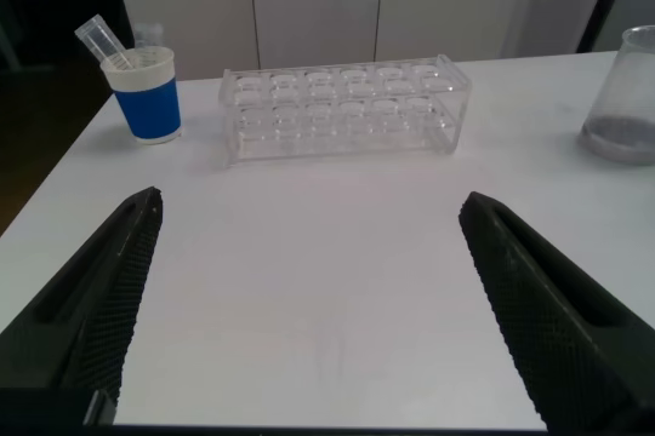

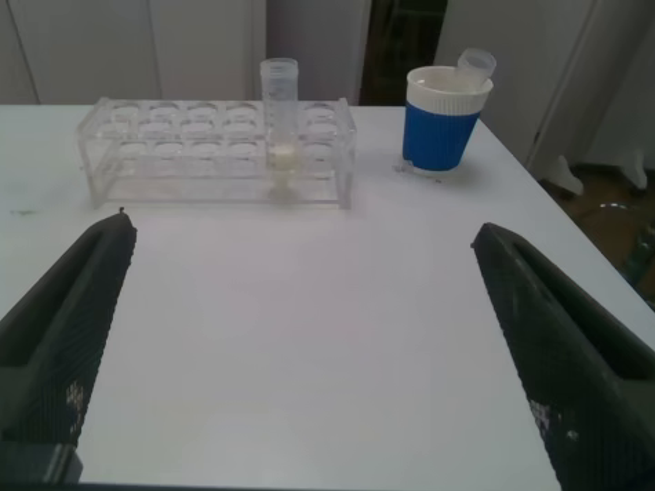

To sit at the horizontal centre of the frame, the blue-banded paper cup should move left.
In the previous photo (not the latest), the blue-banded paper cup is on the left.
